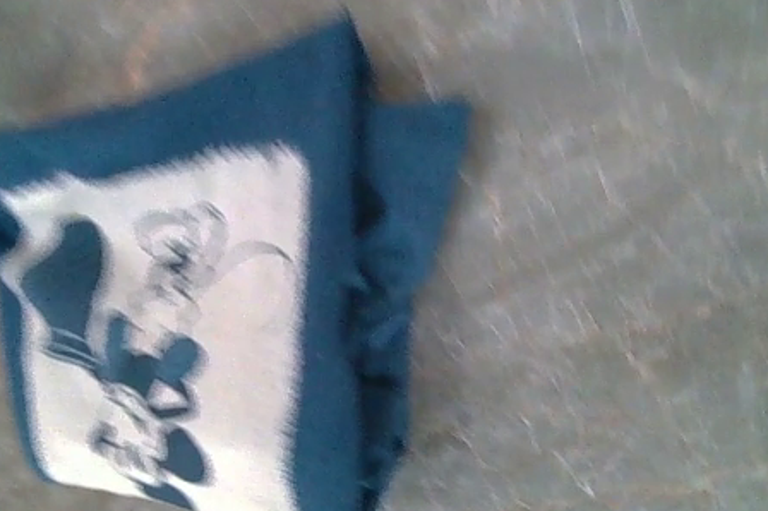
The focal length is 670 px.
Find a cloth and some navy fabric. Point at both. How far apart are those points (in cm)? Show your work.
Cloth: at (211, 249), depth ≈ 26.2 cm
Navy fabric: at (379, 162), depth ≈ 23.7 cm
Offset in the image plane ≈ 7.0 cm
Depth offset = 26.2 - 23.7 = 2.5 cm
Distance = √(offset in the image plane² + depth offset²) = √(7.0² + 2.5²) = 7.4 cm
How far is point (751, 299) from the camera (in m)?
0.201
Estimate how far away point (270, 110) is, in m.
0.251
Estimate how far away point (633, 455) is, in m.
0.224
